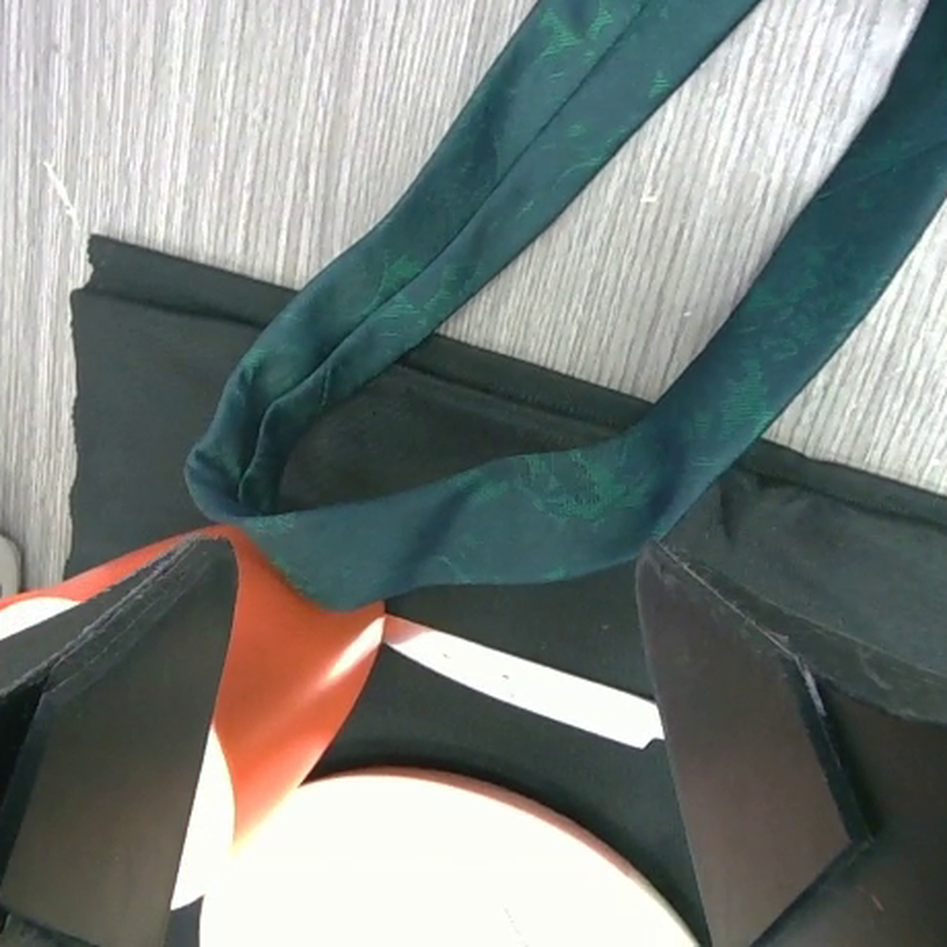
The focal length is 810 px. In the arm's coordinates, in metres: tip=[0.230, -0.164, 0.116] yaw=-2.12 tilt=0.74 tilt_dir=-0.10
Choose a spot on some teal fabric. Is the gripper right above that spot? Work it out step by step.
Teal fabric: pixel (618, 31)
Spot straight below the gripper: (513, 488)
Offset right in the picture ≈ 0.013 m
Offset up in the picture ≈ 0.112 m
Picture right, in the arm's axes = (cos(yaw), sin(yaw)) = (cos(-2.12), sin(-2.12)) = (-0.522, -0.853)
Picture up, in the arm's axes = (-sin(yaw), cos(yaw)) = (0.853, -0.522)
Move = offset right × picture right + offset up × picture up = 0.013 × (-0.522, -0.853) + 0.112 × (0.853, -0.522) = (0.089, -0.070) m
Goal = tip + move = (0.230, -0.164) + (0.089, -0.070) = (0.319, -0.234) m
Distance to move = √(0.089² + (-0.070)²) = 0.113 m
Lined up (within 0.02 m)? 0.113 ≥ 0.02, so no
